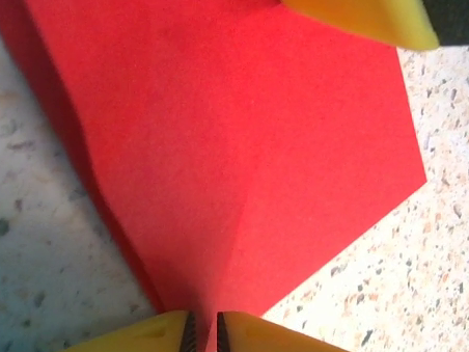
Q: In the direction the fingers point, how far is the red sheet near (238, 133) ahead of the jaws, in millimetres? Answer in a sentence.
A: Counting only the direction the gripper points, the red sheet near (238, 133) is ahead of the jaw tips by 21 mm.
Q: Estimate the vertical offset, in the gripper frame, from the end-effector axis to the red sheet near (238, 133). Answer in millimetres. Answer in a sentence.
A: In the gripper's own frame, the vertical correction needed to align with the red sheet near (238, 133) is 40 mm up.
